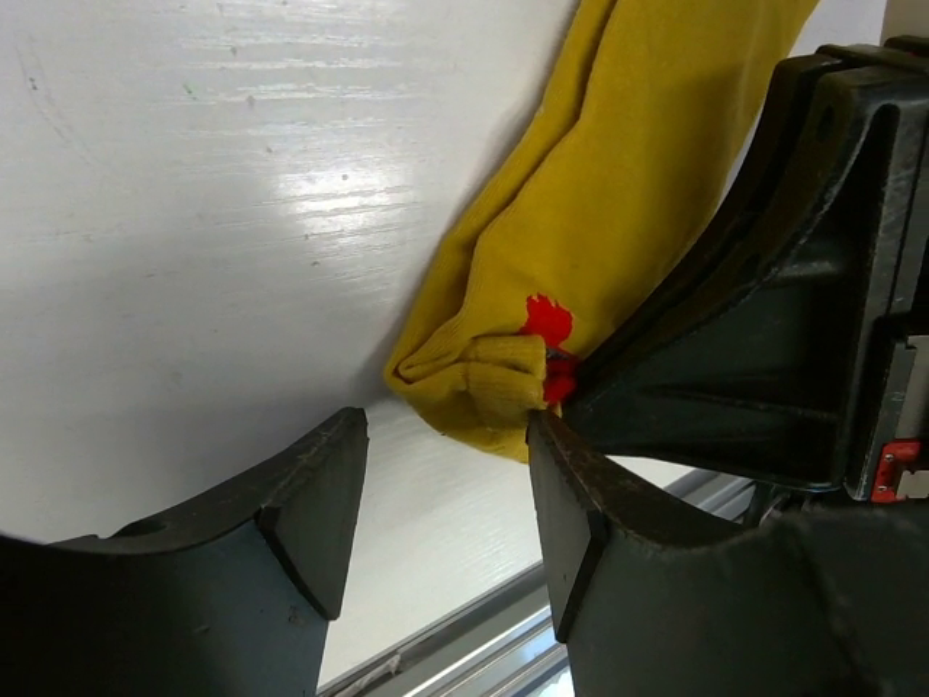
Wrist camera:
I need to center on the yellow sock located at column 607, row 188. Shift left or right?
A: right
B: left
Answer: A
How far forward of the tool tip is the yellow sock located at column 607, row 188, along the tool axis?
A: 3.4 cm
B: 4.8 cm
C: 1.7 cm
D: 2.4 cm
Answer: B
